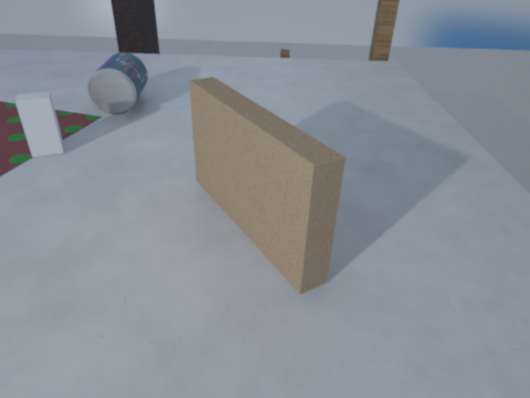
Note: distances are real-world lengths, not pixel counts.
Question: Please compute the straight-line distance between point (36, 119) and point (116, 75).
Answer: 15.9 cm.

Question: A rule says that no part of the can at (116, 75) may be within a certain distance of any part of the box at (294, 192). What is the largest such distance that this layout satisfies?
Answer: 24.0 cm.

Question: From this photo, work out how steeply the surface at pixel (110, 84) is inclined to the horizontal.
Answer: 90°.

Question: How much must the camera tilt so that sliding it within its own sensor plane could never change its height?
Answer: 57°.

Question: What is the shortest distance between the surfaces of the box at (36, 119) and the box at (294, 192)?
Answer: 19.4 cm.

